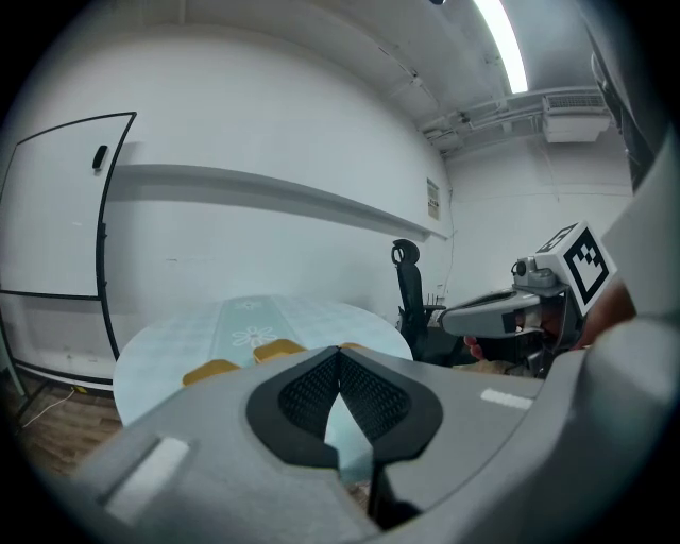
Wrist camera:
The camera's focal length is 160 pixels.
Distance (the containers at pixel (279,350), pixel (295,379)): 16.5 inches
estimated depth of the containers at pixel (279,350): 16.1 inches
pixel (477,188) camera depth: 80.3 inches
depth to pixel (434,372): 2.4 inches
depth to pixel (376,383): 2.6 inches
